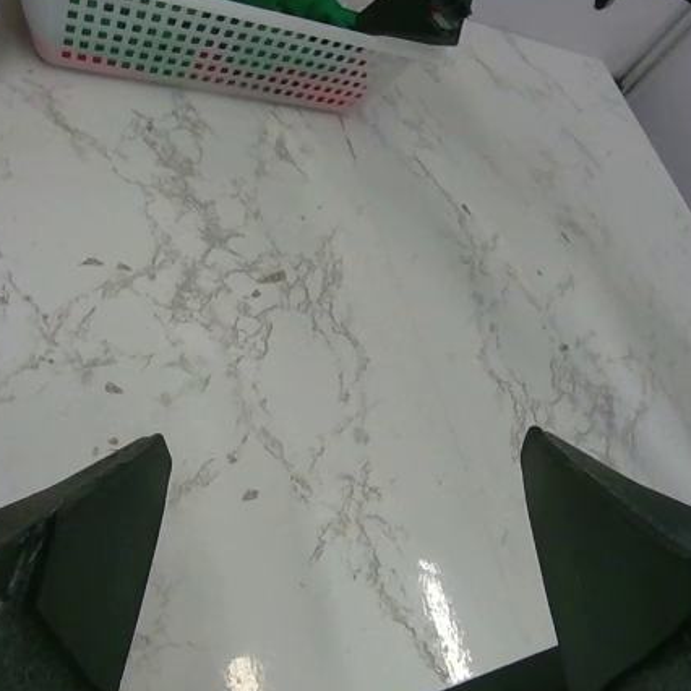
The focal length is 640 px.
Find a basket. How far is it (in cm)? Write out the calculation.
Pixel: (137, 28)
Edge pixels: (25, 10), (398, 72)
Size in the image = √((398 − 25)² + (72 − 10)²) = 378 px
Physical size ≈ 28.3 cm
Distance from the camera = focal length × physical size ÷ size in the image = 640 × 28.3 ÷ 378 = 47.9 cm
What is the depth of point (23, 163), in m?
0.42
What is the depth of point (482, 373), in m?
0.52
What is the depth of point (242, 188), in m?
0.50
